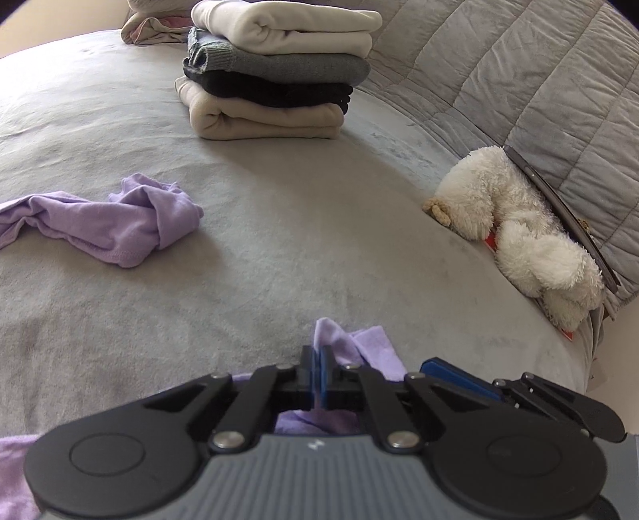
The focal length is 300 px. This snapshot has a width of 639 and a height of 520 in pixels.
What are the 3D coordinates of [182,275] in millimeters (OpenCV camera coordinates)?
(-81, -4, 170)

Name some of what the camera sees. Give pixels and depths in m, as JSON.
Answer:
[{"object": "grey bed cover", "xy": [280, 240], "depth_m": 0.218}]

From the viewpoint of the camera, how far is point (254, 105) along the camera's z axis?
27.0cm

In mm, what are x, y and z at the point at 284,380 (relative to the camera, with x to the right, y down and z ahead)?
(-11, 34, 100)

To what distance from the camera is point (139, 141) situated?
0.238m

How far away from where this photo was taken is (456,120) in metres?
0.492

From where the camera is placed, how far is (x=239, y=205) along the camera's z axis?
0.228 m

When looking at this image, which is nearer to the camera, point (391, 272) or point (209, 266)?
point (209, 266)

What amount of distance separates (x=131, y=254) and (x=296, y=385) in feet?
0.427

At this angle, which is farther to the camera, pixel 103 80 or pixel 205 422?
pixel 103 80

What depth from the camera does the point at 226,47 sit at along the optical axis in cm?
20.0

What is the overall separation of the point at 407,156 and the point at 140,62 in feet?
1.820

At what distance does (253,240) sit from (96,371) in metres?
0.136

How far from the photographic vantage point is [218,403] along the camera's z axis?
3.14 inches

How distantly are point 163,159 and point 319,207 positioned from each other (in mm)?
153

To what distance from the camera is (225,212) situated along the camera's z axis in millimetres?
217

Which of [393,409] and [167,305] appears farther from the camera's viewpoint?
[167,305]

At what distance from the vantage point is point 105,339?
0.126 meters
